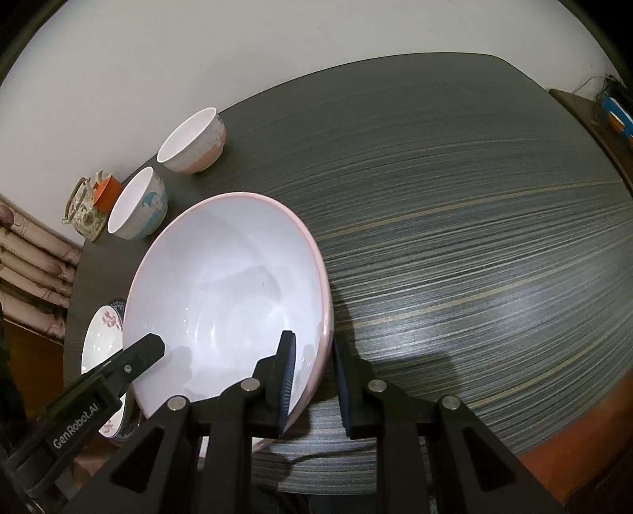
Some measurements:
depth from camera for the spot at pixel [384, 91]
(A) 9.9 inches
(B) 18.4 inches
(A) 9.9 inches
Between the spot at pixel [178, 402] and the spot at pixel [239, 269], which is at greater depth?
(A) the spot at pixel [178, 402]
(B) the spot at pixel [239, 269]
(B) the spot at pixel [239, 269]
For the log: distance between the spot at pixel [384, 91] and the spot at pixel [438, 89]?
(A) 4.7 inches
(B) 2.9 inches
(B) 2.9 inches
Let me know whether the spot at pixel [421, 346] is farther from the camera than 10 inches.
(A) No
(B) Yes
(A) No
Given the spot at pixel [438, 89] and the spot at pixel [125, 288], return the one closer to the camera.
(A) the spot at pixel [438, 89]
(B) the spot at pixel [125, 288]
(A) the spot at pixel [438, 89]
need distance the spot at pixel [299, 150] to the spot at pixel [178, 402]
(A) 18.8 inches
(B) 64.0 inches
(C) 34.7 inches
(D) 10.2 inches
(D) 10.2 inches
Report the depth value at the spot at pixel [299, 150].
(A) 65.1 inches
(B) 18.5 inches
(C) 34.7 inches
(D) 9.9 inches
(D) 9.9 inches
